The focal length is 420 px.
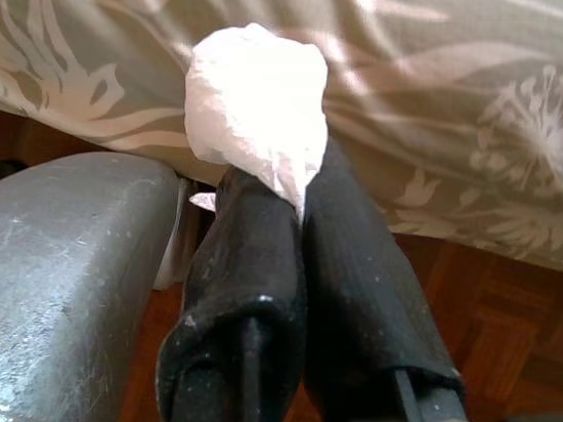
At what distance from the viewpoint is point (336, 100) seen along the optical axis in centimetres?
21.4

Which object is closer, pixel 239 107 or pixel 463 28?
pixel 239 107

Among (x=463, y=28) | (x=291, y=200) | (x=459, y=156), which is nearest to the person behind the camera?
(x=291, y=200)

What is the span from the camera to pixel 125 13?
202 millimetres

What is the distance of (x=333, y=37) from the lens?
198mm

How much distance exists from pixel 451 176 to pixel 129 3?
20.5 cm

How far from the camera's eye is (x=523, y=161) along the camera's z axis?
231mm

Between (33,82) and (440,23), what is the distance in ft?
0.768

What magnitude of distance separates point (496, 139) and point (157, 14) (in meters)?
0.189

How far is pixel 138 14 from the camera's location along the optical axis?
20.1cm

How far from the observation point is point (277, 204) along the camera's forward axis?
6.3 cm

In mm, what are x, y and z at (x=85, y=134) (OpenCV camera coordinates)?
(-129, -50, 267)

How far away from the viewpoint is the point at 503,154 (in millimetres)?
229

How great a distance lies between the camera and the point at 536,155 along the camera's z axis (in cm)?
22.7

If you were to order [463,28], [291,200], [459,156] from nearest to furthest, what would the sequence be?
[291,200]
[463,28]
[459,156]

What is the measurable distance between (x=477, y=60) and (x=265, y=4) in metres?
0.107

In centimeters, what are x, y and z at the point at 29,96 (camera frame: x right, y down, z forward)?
(-15.9, -7.2, 25.4)

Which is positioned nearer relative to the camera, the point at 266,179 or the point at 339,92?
the point at 266,179

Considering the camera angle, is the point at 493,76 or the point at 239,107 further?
the point at 493,76

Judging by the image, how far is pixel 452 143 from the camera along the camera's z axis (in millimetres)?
229

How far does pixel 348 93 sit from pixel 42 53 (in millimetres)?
175

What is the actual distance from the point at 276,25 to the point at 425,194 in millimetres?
140

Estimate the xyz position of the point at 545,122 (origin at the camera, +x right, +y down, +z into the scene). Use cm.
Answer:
(13.8, -4.7, 21.4)
